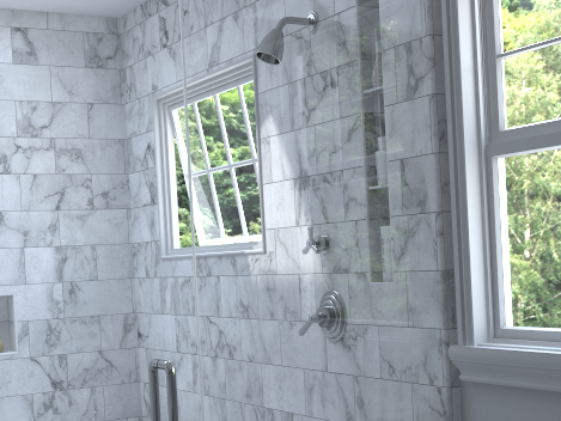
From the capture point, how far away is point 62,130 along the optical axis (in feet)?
23.6

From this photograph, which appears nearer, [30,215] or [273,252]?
[273,252]

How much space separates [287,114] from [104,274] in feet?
5.05

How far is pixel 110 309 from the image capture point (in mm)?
6717

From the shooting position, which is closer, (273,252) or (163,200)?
(273,252)

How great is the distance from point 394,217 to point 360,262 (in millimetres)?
347

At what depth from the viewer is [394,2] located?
22.4 feet

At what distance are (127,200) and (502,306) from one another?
15.2 feet

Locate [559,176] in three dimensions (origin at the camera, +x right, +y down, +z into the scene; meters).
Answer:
(3.87, -0.48, 14.53)

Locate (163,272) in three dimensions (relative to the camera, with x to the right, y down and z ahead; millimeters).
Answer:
(-725, 386, 6680)

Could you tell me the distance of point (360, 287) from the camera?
5859mm

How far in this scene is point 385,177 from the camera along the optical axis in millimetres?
6239

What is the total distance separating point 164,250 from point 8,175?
1085 millimetres

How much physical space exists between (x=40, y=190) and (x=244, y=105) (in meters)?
1.40

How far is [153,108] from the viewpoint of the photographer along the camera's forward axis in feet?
23.7

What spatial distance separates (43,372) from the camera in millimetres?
6331

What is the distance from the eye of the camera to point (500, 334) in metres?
2.79

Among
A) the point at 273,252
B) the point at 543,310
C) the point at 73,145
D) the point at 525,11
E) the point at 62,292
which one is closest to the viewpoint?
the point at 273,252

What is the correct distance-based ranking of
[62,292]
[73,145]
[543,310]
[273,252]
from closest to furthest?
[273,252] < [62,292] < [73,145] < [543,310]

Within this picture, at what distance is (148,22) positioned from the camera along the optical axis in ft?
24.8

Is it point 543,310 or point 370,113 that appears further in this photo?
point 543,310

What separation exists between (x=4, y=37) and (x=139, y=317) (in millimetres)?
2131

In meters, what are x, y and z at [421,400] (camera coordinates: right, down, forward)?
(0.74, 1.00, 5.51)
